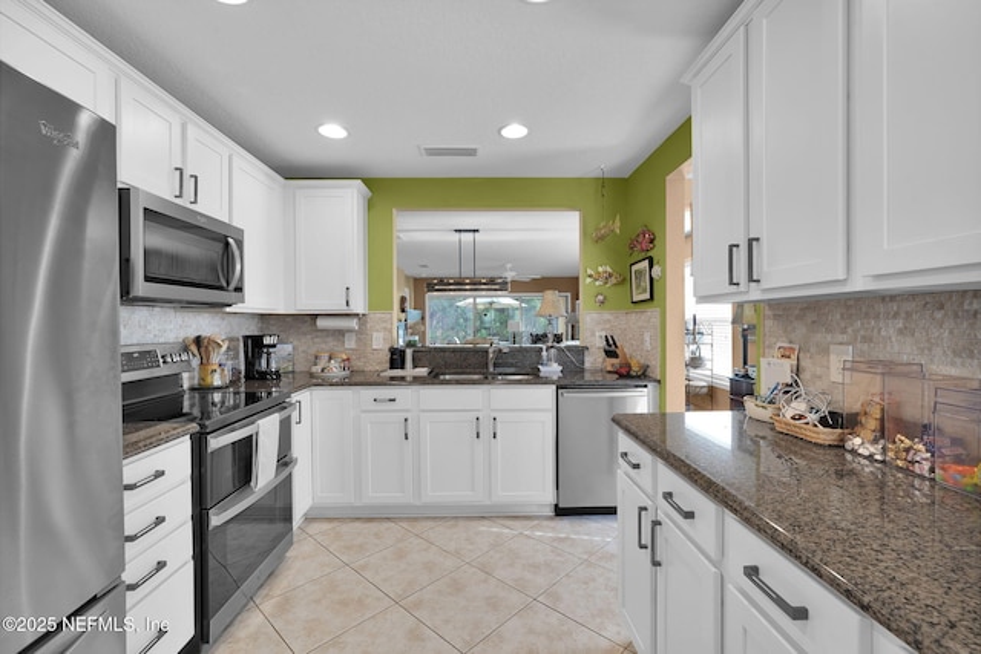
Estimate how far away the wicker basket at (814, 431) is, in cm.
136.9
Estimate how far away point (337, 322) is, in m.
3.332
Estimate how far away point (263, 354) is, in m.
3.002
